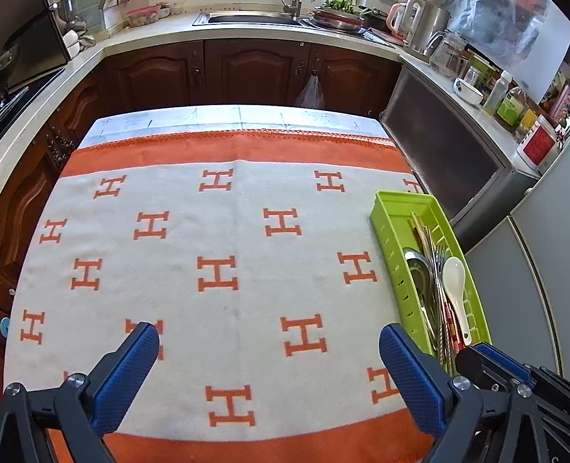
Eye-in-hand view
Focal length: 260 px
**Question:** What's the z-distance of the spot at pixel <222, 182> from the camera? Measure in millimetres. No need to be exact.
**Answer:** approx. 374 millimeters

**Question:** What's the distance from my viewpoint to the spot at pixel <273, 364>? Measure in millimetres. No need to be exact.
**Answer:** approx. 245 millimeters

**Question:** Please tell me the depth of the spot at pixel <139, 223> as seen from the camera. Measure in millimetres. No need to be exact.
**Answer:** approx. 314 millimeters

